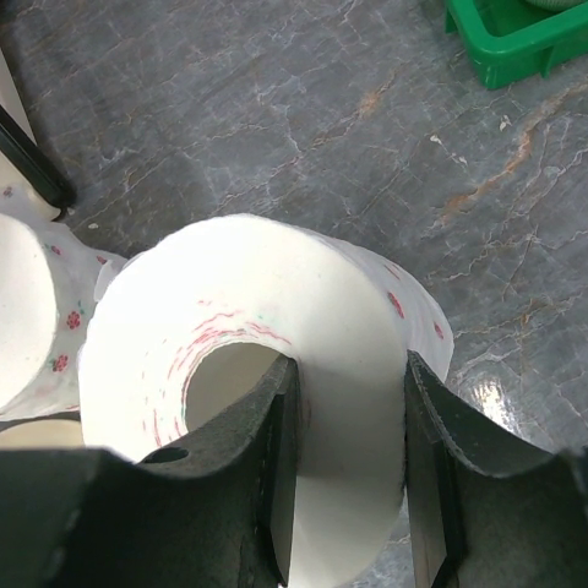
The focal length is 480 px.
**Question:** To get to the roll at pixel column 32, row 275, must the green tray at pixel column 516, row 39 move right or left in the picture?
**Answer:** left

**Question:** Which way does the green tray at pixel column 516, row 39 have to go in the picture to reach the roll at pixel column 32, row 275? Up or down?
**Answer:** down

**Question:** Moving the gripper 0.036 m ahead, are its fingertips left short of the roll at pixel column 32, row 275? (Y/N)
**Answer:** Y.

